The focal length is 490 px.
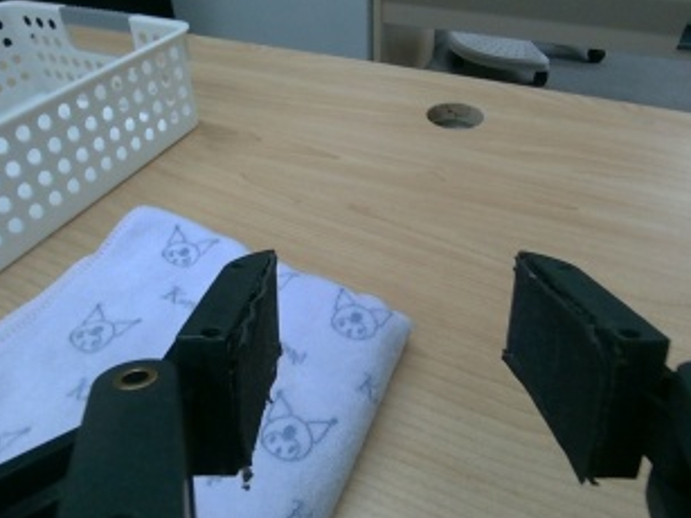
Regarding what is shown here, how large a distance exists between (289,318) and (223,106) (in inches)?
11.63

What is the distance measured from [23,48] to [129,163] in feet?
0.692

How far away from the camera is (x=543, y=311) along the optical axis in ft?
0.279

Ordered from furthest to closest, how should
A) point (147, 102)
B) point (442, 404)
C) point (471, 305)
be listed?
point (147, 102), point (471, 305), point (442, 404)

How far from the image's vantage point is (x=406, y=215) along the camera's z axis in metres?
0.323

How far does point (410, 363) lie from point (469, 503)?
6.8cm

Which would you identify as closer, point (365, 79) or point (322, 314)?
point (322, 314)

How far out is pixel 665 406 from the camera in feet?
0.216

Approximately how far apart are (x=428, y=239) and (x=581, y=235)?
9.6 cm

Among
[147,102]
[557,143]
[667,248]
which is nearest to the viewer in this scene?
[667,248]

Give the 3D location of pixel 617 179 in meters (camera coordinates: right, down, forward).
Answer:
(0.195, -0.057, 0.346)

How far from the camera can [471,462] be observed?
200 mm

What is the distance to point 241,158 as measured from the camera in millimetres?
383

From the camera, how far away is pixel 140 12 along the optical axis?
1.372m

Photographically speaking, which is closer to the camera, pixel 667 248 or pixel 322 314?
pixel 322 314

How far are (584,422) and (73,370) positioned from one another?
0.679ft

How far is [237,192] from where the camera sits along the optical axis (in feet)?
1.149

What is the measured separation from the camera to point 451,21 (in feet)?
4.483

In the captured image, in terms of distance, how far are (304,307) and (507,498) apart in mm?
116

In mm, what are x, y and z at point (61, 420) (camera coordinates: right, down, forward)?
(-112, 64, 195)

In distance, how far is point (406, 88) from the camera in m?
0.467

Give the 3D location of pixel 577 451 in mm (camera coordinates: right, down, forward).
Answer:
(36, 30, 74)

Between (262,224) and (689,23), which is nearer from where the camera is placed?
(262,224)
